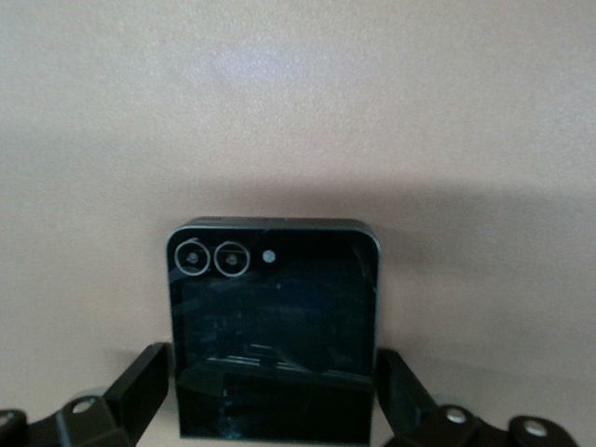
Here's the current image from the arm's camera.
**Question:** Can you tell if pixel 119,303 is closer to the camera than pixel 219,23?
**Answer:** No

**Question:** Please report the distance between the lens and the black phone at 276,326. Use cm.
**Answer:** By my estimate, the black phone at 276,326 is 12.2 cm from the camera.

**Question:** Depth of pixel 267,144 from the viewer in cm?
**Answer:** The range from the camera to pixel 267,144 is 12.4 cm.

